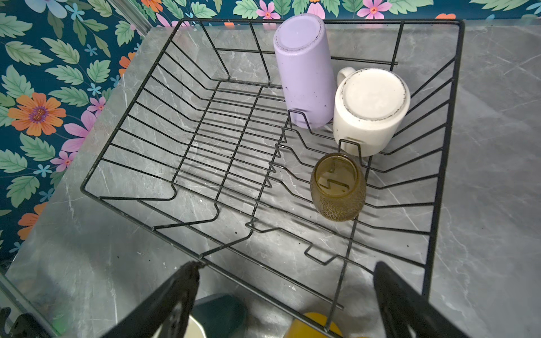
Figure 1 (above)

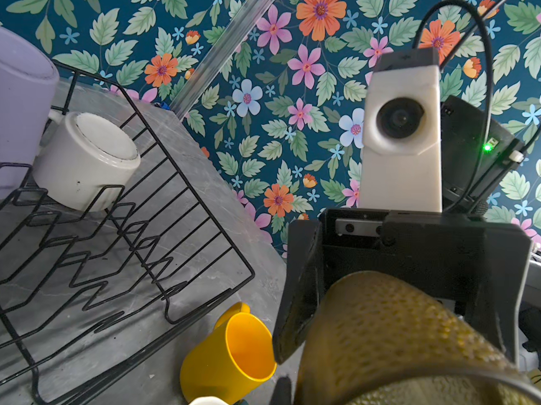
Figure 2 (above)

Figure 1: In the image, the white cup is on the right.
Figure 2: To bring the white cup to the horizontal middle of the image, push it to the right.
